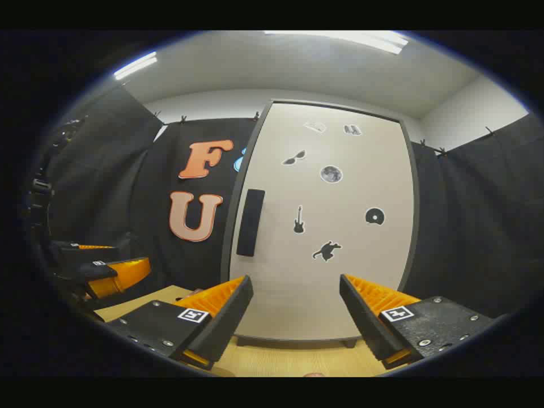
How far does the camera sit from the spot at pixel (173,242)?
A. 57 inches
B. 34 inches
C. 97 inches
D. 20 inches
B
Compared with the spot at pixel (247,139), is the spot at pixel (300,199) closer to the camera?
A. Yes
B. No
A
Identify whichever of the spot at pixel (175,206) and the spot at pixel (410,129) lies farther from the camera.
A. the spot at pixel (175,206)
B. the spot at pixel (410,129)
B
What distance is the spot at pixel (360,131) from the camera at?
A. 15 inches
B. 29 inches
A
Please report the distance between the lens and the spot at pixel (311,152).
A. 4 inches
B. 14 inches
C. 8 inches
B
